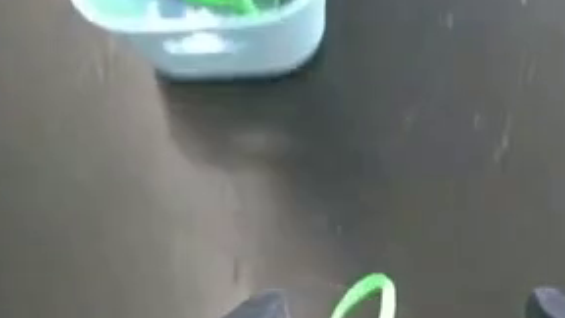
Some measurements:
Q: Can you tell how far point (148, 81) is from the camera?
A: 12.4 inches.
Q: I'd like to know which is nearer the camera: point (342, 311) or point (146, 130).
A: Point (342, 311).
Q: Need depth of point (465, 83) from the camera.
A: 11.3 inches.
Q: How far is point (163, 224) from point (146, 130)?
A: 1.8 inches.
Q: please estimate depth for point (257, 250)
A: 10.8 inches.
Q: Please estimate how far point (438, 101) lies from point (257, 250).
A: 4.1 inches.
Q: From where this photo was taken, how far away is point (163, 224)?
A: 11.3 inches.
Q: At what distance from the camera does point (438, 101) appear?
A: 11.2 inches.
